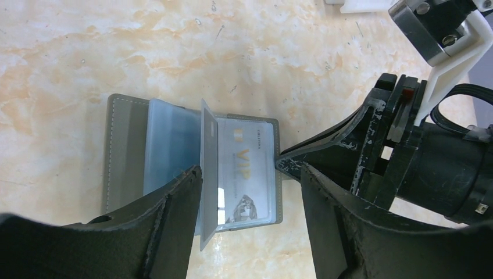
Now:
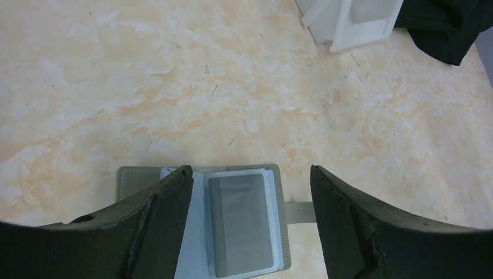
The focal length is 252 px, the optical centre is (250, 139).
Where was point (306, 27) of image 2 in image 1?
out of view
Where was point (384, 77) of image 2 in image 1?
[383, 51]
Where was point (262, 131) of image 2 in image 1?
[265, 83]
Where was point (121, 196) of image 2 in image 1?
[112, 129]
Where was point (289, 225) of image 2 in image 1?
[283, 181]
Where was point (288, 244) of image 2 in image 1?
[281, 199]
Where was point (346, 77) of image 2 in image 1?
[349, 44]
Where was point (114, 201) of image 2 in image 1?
[103, 133]
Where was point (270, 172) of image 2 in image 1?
[270, 125]
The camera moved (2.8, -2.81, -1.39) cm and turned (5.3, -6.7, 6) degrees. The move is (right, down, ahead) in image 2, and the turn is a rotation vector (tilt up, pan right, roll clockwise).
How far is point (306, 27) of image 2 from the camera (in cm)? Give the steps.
In image 1: out of view, so can't triangulate
Depth by eye ~ 34.4 cm
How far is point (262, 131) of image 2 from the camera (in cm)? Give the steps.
In image 1: (265, 83)
Lens distortion: small
With the camera's turn undone = (265, 83) rotated by (-5.3, 6.7, -6) degrees = (290, 104)
Disparity in x = 290 - 262 = 28 px
Pixels from centre = 290 - 250 = 40 px
Depth = (focal length * move right - pixels from centre * move ahead) / disparity = (252 * 2.8 - 40 * (-1.39)) / 28 = (705.6 - (-55.6)) / 28 = 761.2 / 28 = 27.2 cm
